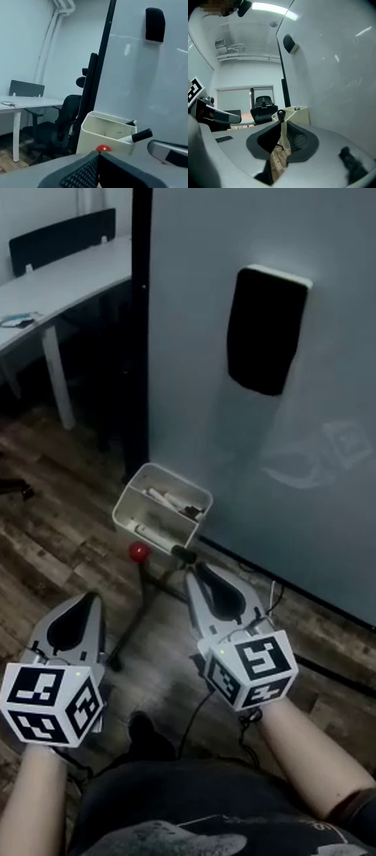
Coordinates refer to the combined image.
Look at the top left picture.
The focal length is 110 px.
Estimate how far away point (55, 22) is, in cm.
208.7
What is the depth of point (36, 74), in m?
2.058
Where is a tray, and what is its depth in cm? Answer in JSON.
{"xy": [102, 128], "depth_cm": 26.1}
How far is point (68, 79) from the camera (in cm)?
212.0
